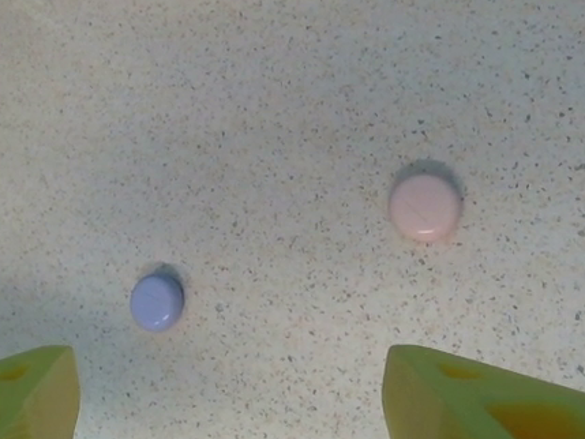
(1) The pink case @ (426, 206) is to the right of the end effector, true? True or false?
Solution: true
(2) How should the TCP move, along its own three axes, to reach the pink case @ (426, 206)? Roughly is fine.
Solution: It's 140 millimeters to the right, 113 millimeters down and 256 millimeters forward in the gripper's frame.
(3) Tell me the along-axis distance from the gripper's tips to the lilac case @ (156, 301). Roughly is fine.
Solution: 292 millimeters or so.
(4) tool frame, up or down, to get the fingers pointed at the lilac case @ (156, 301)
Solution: You'd move down.
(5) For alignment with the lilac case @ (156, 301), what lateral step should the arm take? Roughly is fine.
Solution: Approximately 59 millimeters to the left.
